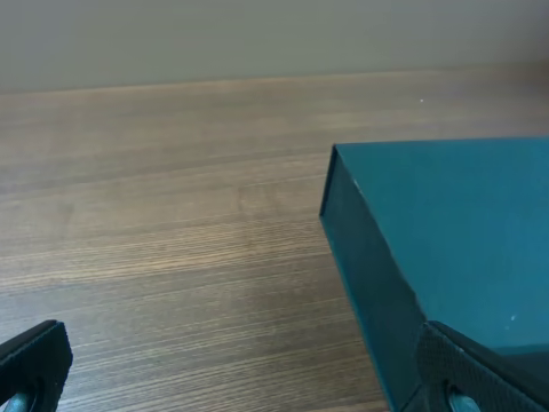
> Would the hand remain short of the container at <484, 229> following a 23cm forward move along its axis? (yes/no)
no
> Does the end effector have to travel left to line up with the container at <484, 229>? (yes/no)
no
